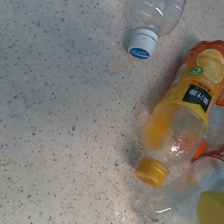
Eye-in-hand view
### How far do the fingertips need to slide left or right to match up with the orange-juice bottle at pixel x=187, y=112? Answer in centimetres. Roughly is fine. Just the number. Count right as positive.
+9

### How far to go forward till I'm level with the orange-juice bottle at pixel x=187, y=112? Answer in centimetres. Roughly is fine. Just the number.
13

